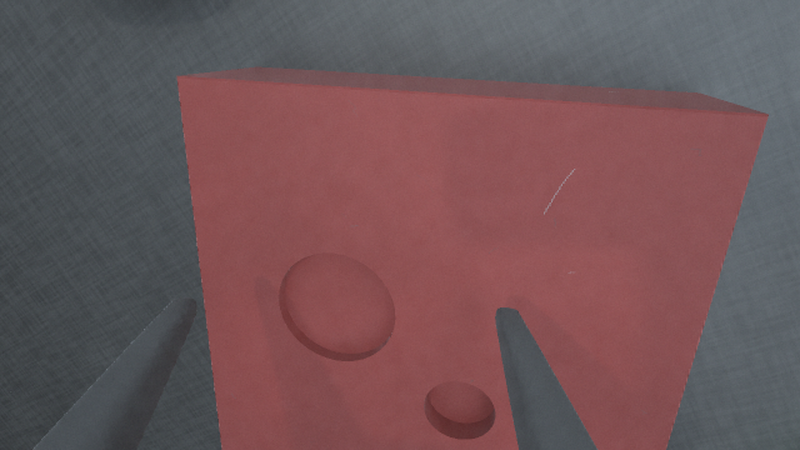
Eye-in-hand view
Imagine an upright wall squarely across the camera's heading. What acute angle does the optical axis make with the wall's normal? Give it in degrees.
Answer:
around 66°
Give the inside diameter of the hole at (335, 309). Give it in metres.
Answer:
around 0.035 m
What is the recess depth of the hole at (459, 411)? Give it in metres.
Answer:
around 0.007 m
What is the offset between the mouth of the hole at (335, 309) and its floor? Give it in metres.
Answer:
around 0.004 m
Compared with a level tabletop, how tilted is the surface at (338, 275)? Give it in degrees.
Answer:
around 0°
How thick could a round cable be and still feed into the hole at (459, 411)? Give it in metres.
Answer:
around 0.021 m
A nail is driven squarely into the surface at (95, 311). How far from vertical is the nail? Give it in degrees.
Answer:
around 0°
